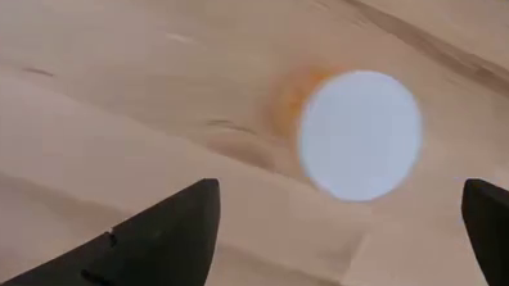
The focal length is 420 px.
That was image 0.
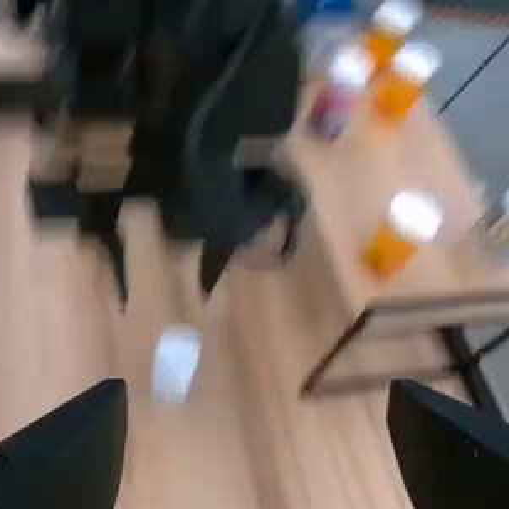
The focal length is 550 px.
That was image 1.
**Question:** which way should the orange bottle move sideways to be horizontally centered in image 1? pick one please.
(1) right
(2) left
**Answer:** 2

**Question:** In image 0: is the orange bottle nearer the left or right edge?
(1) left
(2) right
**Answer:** 2

